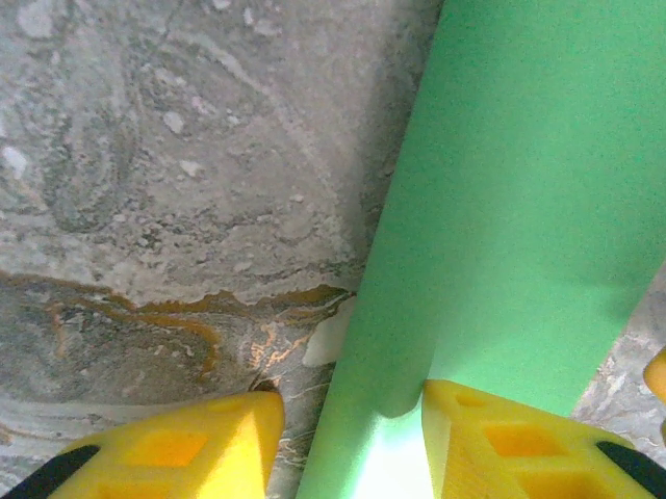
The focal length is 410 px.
What distance is the green paper at [518, 250] from the robot's fingertips? -> 2.0 inches
